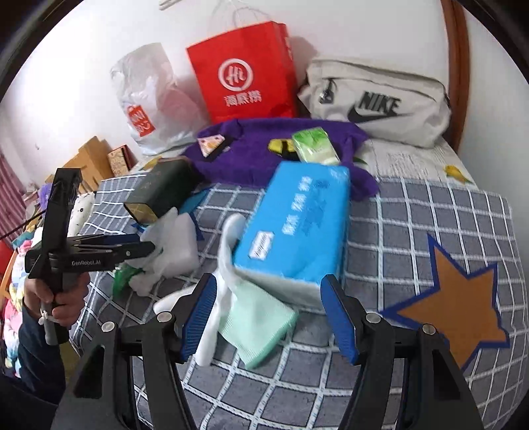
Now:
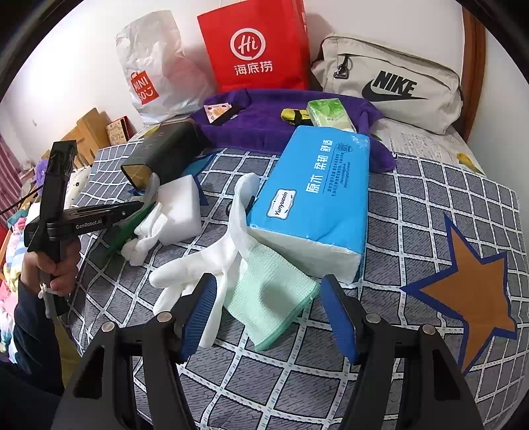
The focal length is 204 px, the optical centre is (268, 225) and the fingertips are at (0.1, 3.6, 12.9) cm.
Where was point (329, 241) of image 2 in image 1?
[301, 278]
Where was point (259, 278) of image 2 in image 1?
[247, 308]
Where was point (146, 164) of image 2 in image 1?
[145, 203]
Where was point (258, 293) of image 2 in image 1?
[246, 321]
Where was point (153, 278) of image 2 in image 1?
[157, 307]
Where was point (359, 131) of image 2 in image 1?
[343, 159]
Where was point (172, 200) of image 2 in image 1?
[171, 238]
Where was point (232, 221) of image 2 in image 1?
[220, 261]
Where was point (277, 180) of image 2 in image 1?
[259, 221]
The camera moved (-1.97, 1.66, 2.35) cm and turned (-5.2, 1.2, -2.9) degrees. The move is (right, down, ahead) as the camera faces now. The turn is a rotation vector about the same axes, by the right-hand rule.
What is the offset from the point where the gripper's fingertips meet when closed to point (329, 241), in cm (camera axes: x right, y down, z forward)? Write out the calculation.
In image 1: (301, 278)
Lens distortion: small
Corrected for the turn = (301, 278) rotated by (5.2, -1.2, 2.9) degrees = (294, 260)
Disparity in x = 294 - 329 = -35 px
Pixels from centre = 294 - 268 = 26 px
Depth = (focal length * move right - pixels from centre * move ahead) / disparity = (204 * (-1.97) - 26 * 2.35) / (-35) = (-401.88 - 61.1) / (-35) = -462.98 / (-35) = 13.2 cm
Right of the camera ~ 4.1 cm
Down from the camera ~ 1.1 cm
Offset = (right, down, depth) - fingertips = (4.1, 1.1, 13.2) - (0.1, 3.6, 12.9) = (4.0, -2.5, 0.3) cm
Is that point where the fingertips would close? no
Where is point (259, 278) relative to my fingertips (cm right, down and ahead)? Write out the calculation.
In image 1: (247, 308)
Lens distortion: too large to triangulate
Depth ~ 15.0 cm
Right of the camera = (x - centre x) * depth / focal length = (259 - 268) * 15.0 / 204 = -0.7 cm
Down from the camera = (y - centre y) * depth / focal length = (278 - 225) * 15.0 / 204 = 3.9 cm
Offset = (right, down, depth) - fingertips = (-0.7, 3.9, 15.0) - (0.1, 3.6, 12.9) = (-0.8, 0.3, 2.1) cm
Is that point where the fingertips would close? no
